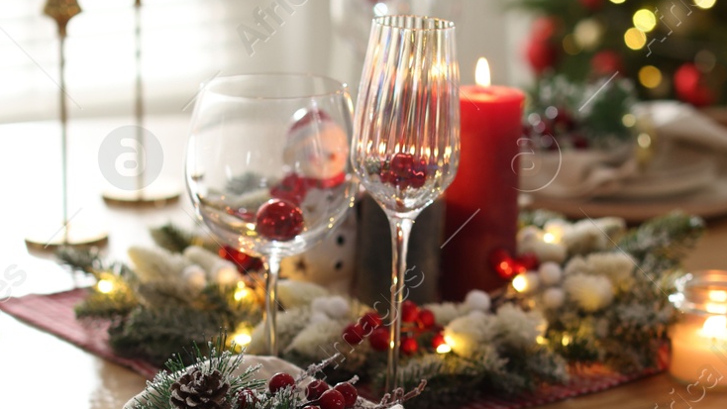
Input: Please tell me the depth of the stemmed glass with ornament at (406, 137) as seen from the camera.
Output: ~150.3 cm.
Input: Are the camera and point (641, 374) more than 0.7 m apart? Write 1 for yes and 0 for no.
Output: 1
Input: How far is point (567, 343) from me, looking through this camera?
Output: ~172.2 cm.
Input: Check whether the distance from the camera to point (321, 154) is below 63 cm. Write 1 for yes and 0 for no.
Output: 0
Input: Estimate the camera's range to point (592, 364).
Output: ~174.7 cm.
